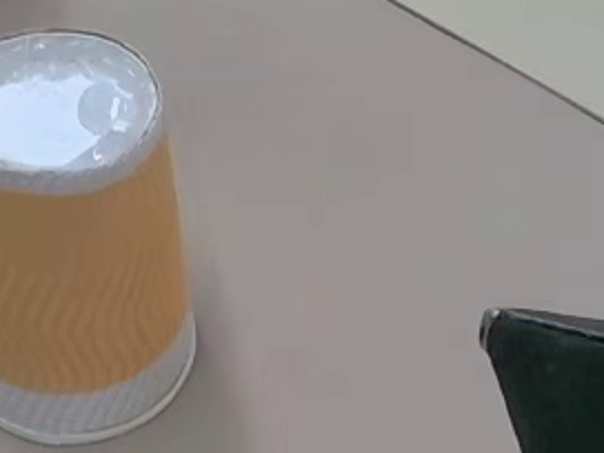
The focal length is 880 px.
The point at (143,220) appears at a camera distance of 20.2 centimetres.
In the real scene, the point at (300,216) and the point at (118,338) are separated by 10.4 centimetres, point to point.
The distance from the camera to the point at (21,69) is 20.6 centimetres.
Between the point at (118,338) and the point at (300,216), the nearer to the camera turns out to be the point at (118,338).
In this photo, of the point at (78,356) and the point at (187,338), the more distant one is the point at (187,338).
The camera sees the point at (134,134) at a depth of 19.3 centimetres.
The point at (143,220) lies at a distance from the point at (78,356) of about 3.9 centimetres.
